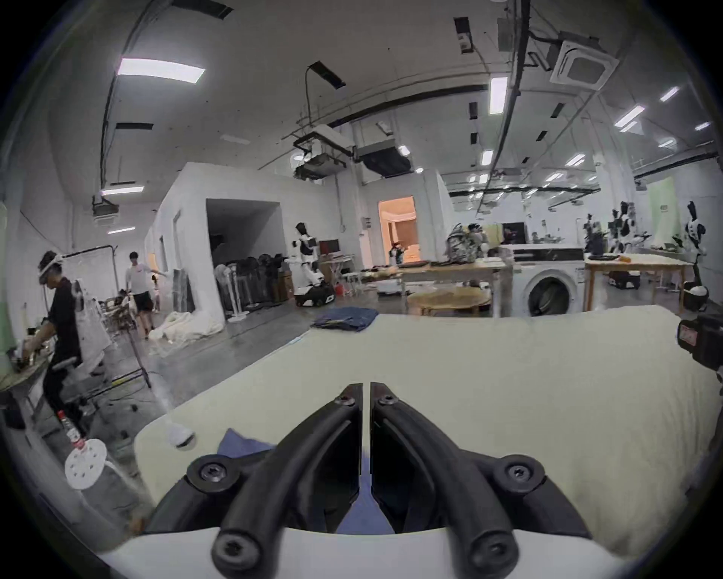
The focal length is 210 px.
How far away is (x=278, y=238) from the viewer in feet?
16.217

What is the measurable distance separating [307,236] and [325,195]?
300.1 cm

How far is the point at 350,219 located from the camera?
6270 mm

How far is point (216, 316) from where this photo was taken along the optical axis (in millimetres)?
3293

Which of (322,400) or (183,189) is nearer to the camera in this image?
(322,400)

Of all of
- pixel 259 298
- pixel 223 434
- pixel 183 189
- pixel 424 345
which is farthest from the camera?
pixel 259 298

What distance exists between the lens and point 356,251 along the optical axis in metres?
6.382

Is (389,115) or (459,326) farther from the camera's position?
(389,115)

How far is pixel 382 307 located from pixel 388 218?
437.8cm

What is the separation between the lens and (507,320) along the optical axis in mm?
810

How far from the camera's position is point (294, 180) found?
5075 mm

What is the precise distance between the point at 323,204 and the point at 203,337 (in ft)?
15.979

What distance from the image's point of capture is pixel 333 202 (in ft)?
21.061

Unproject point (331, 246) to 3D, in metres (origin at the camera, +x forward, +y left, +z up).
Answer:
(5.788, 0.843, 1.201)

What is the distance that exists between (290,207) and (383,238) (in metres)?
3.080

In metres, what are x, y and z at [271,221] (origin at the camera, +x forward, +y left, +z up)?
(4.926, 2.277, 1.734)

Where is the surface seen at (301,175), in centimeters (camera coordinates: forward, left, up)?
(560.1, 179.0, 336.2)

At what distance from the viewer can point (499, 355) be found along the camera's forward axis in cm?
56.9

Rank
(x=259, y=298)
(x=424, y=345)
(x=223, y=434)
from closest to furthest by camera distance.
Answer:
(x=223, y=434), (x=424, y=345), (x=259, y=298)

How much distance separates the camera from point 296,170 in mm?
5403

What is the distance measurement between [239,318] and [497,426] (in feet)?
13.759

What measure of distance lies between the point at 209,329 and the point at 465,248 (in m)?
3.598

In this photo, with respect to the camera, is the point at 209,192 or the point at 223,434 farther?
the point at 209,192
